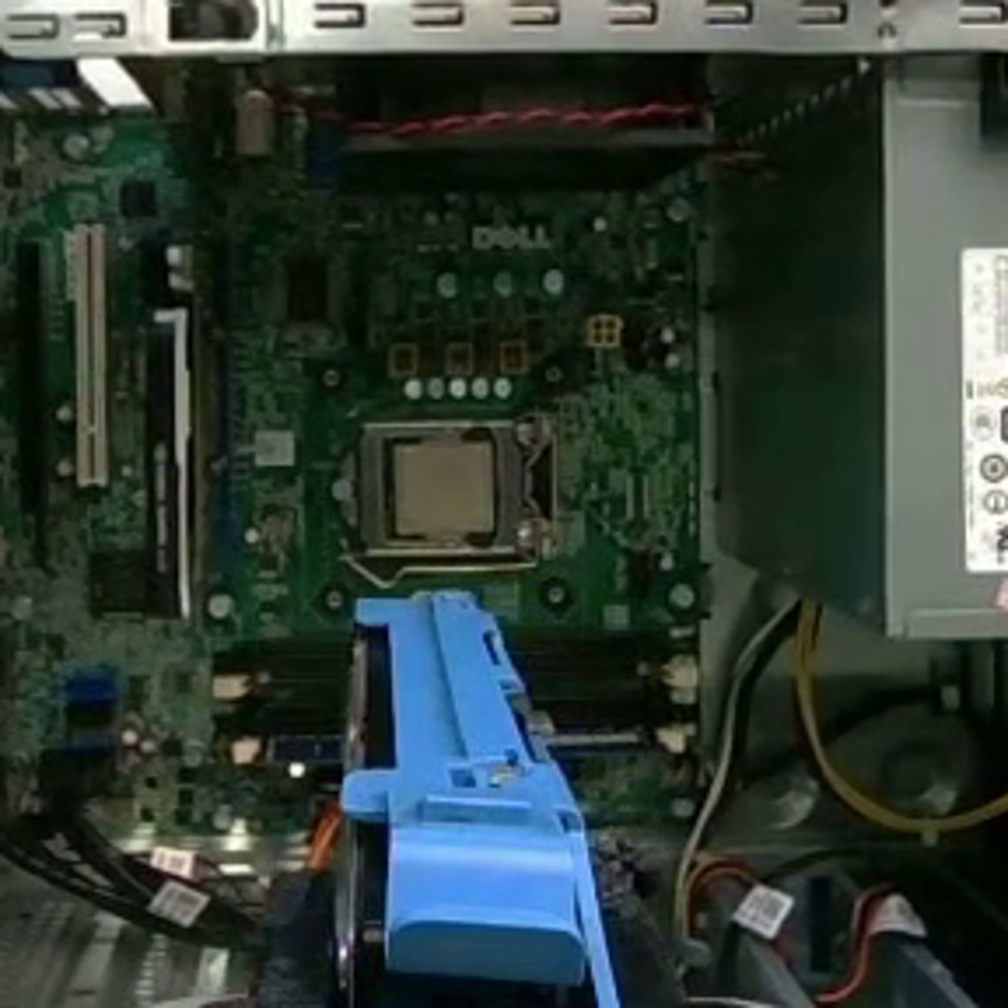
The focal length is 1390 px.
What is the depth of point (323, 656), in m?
0.46
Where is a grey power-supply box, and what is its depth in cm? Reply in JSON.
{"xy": [967, 320], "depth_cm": 33.0}
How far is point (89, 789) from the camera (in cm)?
45.9
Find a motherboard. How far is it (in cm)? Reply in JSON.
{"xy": [281, 390], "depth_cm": 46.6}
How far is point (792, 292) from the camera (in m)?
0.40
